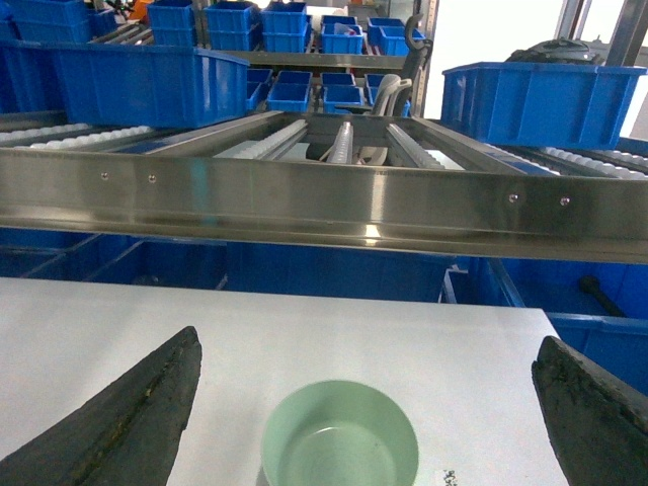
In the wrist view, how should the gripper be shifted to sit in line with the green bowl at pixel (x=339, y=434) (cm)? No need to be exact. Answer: The lateral and vertical move bringing the gripper in line with the green bowl at pixel (x=339, y=434) is 1 centimetre to the left and 26 centimetres down.
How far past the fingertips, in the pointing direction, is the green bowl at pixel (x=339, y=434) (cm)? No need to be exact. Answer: Along where the gripper points, the separation between its tips and the green bowl at pixel (x=339, y=434) is 16 centimetres.
